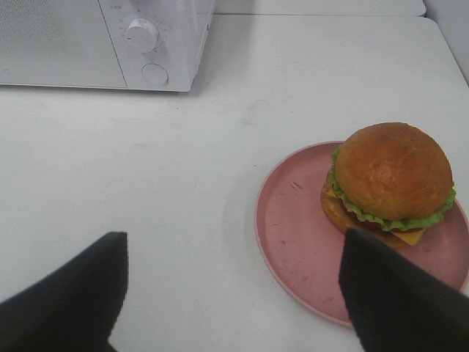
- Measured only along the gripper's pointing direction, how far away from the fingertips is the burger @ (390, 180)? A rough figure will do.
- 19cm
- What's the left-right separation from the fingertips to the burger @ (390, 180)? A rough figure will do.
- right 14cm
